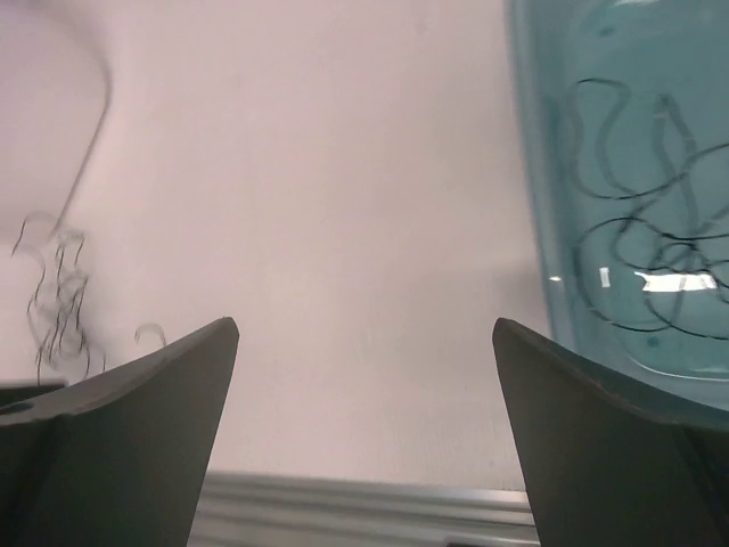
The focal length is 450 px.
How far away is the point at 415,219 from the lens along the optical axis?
418mm

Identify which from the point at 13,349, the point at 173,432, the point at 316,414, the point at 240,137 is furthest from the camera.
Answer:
the point at 13,349

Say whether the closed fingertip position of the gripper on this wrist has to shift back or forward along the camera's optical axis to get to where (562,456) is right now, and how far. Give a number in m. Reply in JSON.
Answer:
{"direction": "back", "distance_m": 0.050}

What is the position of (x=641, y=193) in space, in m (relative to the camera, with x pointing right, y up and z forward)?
(0.200, 0.059, 0.321)

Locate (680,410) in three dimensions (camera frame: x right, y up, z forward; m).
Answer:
(0.053, -0.023, 0.074)

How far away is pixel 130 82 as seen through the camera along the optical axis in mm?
595

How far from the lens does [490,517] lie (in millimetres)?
388

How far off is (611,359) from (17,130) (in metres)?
0.68

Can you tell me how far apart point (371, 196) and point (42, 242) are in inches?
22.23

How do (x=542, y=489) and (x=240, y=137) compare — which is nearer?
(x=542, y=489)

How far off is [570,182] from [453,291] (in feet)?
0.44

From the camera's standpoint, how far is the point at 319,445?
1.529 ft

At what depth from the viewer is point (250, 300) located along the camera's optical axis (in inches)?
20.01

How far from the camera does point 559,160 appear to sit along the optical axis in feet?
1.12

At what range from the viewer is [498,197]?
0.38 meters

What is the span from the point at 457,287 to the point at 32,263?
67.5 centimetres

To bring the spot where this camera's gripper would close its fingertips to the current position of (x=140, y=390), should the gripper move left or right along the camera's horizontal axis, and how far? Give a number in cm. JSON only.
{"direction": "left", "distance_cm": 4.4}

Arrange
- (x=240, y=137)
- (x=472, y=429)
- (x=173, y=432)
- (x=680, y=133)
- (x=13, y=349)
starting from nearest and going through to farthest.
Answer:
(x=173, y=432), (x=680, y=133), (x=472, y=429), (x=240, y=137), (x=13, y=349)

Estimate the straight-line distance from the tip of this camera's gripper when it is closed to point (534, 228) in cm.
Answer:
26.9

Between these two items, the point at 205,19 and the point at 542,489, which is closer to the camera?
the point at 542,489

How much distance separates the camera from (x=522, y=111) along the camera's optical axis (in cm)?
37.2

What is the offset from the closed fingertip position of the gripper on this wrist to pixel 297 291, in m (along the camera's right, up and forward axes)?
(-0.073, -0.001, 0.332)

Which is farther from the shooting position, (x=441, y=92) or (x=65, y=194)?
(x=65, y=194)

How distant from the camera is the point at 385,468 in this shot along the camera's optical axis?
434mm

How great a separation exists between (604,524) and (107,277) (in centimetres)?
66.8

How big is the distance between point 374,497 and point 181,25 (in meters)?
0.59

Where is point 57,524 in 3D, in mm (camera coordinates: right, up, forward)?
(-48, -39, 68)
